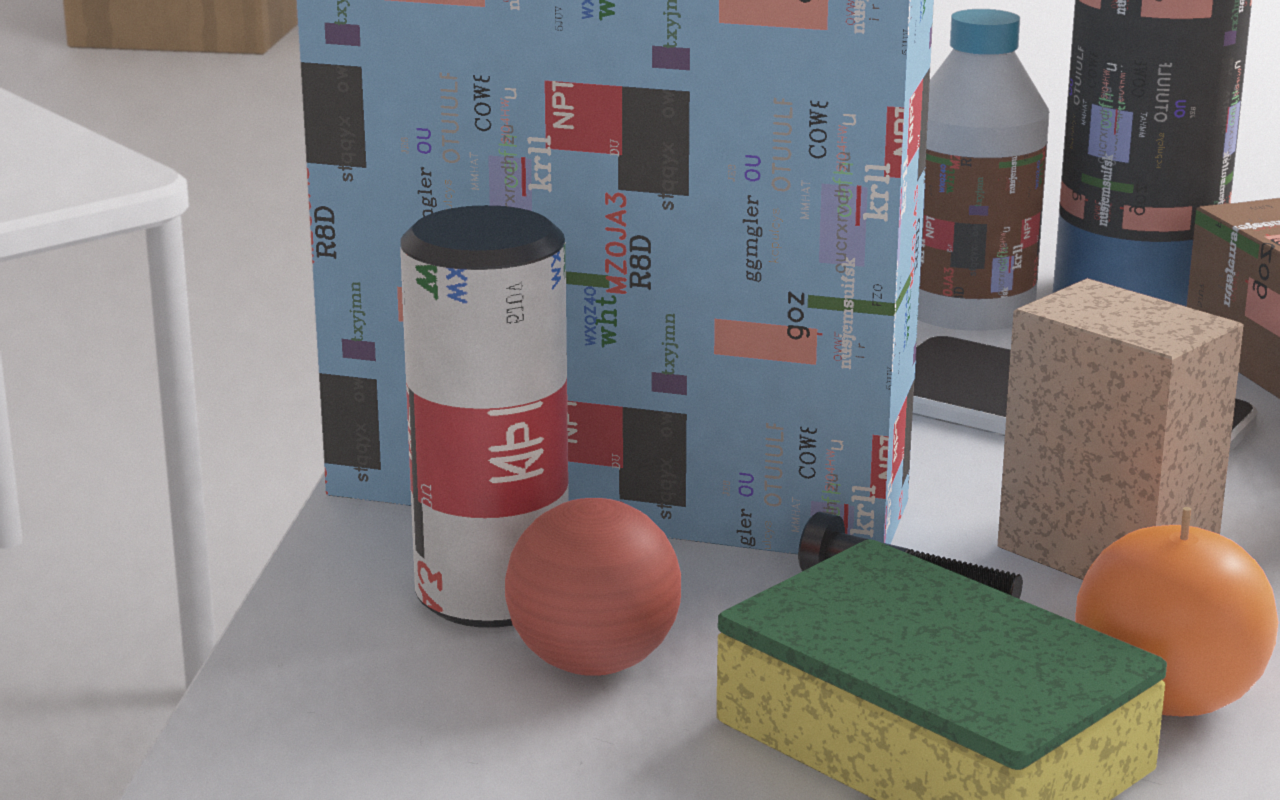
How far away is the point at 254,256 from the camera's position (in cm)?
299.1

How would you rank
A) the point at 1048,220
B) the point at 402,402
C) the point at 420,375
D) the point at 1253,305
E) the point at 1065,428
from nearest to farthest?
1. the point at 420,375
2. the point at 1065,428
3. the point at 402,402
4. the point at 1253,305
5. the point at 1048,220

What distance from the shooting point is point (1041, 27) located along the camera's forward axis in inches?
60.25

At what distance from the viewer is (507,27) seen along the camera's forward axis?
77.2 centimetres

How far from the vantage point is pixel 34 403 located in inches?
100.14

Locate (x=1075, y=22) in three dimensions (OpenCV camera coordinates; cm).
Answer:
(19.1, -16.6, 100.7)

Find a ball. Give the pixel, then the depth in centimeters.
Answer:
[593, 586], 70.8 centimeters

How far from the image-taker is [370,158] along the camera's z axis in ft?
2.639

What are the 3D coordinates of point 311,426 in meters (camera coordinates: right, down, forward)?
(-0.356, 0.029, 2.486)

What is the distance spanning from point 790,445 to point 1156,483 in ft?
0.413

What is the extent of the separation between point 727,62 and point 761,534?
17.2cm

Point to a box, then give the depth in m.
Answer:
(1113, 421), 0.772 m

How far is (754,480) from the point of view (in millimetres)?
812

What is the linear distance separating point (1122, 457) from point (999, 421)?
0.141 metres

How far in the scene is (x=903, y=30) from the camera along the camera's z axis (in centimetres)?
73.6

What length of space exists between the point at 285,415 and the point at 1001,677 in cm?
191.5

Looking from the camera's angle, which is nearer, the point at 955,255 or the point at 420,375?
the point at 420,375

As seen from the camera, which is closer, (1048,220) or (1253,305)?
(1253,305)

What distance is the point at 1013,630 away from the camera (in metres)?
0.689
